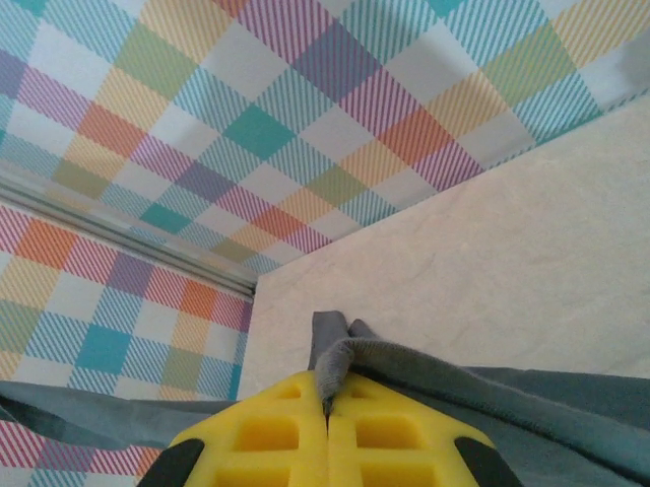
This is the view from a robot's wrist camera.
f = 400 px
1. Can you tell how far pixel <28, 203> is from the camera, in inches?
31.6 in
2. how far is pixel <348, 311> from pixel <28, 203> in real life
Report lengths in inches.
26.8 in
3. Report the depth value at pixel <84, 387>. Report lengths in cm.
76.3 cm
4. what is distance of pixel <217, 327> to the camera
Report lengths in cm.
101.3 cm
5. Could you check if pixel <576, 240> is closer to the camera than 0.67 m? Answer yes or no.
yes
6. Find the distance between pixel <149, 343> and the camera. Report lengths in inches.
34.6 in
